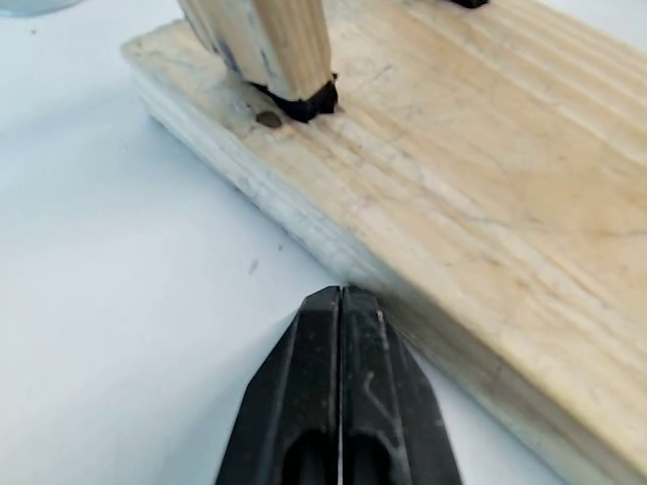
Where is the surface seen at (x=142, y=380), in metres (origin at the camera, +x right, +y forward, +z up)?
(-0.052, 0.084, -0.032)

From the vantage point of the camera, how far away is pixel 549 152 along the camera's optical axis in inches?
3.84

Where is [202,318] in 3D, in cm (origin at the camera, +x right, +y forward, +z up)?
(-3.9, 9.1, -1.6)

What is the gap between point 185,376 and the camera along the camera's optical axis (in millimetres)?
85

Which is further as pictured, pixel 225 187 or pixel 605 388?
pixel 225 187

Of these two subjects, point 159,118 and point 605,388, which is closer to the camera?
point 605,388

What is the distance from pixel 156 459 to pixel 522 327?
0.309 ft

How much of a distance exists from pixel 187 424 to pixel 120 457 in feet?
0.055

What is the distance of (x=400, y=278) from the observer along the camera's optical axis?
0.075 m

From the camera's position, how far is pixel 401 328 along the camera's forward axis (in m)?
0.080

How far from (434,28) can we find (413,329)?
0.371 feet

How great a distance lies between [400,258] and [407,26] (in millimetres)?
97

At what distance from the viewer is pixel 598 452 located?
0.219 ft

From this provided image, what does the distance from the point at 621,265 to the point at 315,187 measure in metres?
0.085

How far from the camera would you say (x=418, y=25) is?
0.379 ft

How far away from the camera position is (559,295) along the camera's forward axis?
0.072 m

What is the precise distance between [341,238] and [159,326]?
0.194ft

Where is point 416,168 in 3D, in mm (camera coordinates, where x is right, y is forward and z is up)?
(24, 89, 28)

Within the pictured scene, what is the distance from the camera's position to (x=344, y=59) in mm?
103

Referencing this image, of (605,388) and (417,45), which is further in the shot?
(417,45)

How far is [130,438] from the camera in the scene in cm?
7.9
